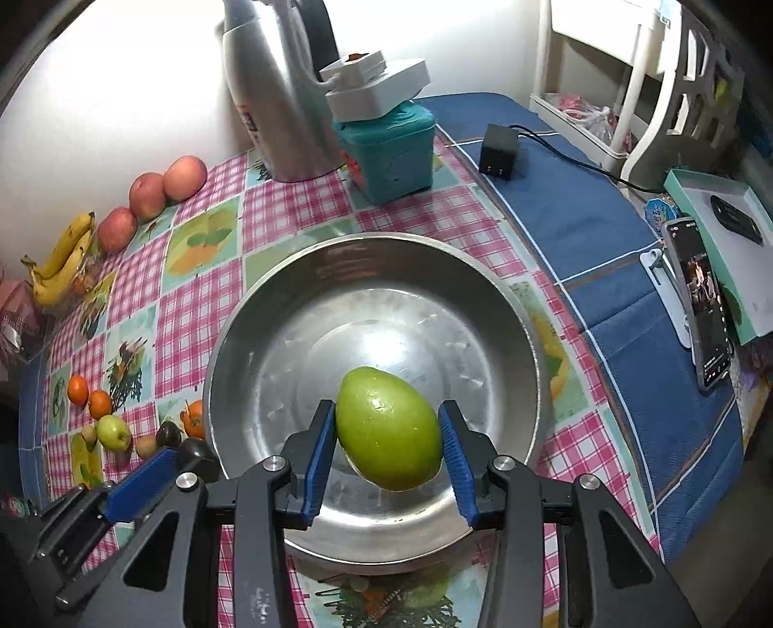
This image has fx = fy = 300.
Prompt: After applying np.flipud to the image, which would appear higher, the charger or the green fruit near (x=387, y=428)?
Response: the green fruit

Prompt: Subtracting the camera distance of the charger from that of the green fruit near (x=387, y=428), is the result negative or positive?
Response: negative

